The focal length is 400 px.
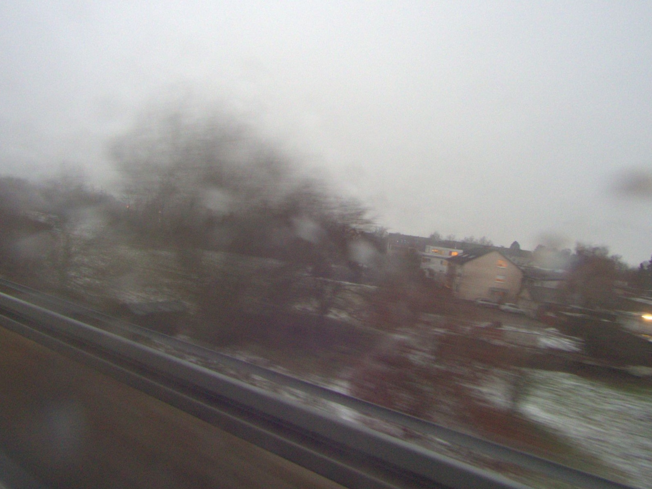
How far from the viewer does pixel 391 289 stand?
1256 cm

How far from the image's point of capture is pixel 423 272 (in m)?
11.3

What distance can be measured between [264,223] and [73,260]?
1497cm

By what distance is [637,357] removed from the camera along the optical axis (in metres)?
39.3

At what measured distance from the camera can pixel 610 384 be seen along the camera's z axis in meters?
35.5

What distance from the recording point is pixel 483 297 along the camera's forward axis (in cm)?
1187

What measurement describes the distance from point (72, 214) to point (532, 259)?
26896 mm

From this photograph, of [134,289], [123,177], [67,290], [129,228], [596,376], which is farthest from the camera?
[596,376]

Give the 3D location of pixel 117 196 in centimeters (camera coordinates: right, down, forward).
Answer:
(-576, -128, 1097)

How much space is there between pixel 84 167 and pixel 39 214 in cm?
370

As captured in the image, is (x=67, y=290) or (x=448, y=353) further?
(x=67, y=290)

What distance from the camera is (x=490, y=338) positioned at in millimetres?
11557

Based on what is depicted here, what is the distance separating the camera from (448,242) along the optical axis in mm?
12999

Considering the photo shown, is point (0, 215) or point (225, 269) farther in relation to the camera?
point (0, 215)

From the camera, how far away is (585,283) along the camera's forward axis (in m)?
41.1

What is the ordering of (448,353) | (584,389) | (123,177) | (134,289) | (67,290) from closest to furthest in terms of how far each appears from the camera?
1. (123,177)
2. (134,289)
3. (448,353)
4. (67,290)
5. (584,389)

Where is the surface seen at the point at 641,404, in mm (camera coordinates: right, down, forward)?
(24666, 12060, 31817)

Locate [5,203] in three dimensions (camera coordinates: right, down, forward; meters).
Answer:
(-15.78, -1.96, 19.46)

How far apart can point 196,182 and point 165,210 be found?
288cm

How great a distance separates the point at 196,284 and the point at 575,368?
39281mm

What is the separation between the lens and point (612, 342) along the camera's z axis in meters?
39.6

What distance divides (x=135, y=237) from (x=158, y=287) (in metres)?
2.04

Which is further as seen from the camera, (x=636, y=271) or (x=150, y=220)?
(x=636, y=271)
